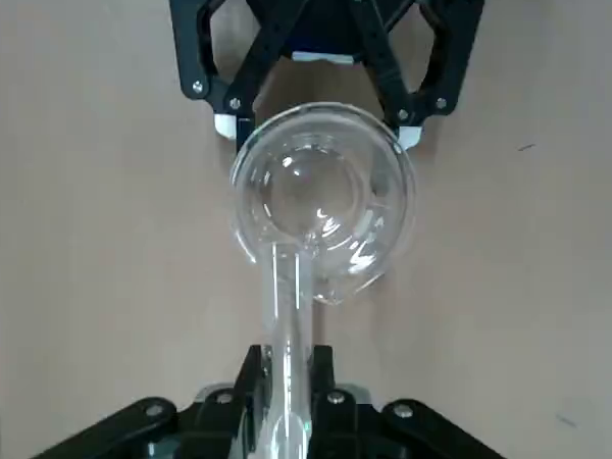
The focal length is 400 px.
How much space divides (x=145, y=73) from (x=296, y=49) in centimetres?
11.0

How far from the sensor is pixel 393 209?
0.605 feet

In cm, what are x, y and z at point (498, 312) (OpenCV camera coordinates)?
(13.5, 5.8, 27.3)

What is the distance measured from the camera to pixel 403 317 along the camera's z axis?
0.270 meters

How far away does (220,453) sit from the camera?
0.082 m

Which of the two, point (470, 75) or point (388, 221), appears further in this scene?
point (470, 75)

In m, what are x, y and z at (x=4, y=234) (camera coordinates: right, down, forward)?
(-0.190, 0.003, 0.251)

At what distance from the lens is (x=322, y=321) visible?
26.8 centimetres

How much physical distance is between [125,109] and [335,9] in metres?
0.143

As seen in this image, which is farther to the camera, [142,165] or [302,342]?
[142,165]

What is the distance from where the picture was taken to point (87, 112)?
0.802 ft

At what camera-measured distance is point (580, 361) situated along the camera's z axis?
0.924ft

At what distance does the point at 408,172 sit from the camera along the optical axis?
0.549 ft

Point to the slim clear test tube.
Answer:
(289, 305)

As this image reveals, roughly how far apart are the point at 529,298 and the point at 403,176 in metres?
0.171

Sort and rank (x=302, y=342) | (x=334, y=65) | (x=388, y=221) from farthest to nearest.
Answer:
(x=334, y=65) → (x=388, y=221) → (x=302, y=342)

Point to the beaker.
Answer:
[326, 197]

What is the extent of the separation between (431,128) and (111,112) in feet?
0.660

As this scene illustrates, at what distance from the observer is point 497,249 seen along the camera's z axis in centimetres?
26.8
